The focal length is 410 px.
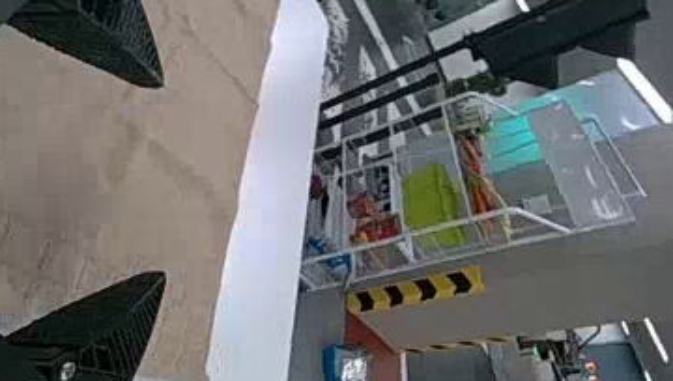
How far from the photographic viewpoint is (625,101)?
97.56 inches

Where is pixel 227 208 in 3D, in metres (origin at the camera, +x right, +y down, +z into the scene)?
(-0.136, 0.022, 0.499)

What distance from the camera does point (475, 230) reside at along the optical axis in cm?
164.6

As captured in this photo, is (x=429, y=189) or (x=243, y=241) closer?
(x=243, y=241)

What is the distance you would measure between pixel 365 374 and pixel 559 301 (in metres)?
1.14

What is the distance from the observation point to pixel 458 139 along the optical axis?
1944 mm

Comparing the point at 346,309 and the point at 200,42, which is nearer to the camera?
the point at 200,42

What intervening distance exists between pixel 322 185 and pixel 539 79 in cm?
131.9

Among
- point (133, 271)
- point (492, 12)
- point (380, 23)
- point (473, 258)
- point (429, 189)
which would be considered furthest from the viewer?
point (492, 12)

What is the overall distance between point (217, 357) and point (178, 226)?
14.1cm

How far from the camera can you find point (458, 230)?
1666mm

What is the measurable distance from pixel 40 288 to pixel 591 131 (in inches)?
102.97

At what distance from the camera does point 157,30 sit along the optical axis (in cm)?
48.9

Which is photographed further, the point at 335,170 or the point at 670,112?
the point at 670,112

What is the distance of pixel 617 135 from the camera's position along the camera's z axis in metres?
2.29

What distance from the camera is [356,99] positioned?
383.4 cm

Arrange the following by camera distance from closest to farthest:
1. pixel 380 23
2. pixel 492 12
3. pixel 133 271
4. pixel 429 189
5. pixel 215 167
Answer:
pixel 133 271 < pixel 215 167 < pixel 429 189 < pixel 380 23 < pixel 492 12

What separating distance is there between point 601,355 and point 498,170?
988.1cm

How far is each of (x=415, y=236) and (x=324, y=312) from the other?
0.80 meters

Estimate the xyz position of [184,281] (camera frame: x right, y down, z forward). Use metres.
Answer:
(-0.152, 0.090, 0.401)

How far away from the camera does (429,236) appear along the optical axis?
1.69m

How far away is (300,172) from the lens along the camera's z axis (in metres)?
0.70

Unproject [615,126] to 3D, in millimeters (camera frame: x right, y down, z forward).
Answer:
(1633, -379, 2412)
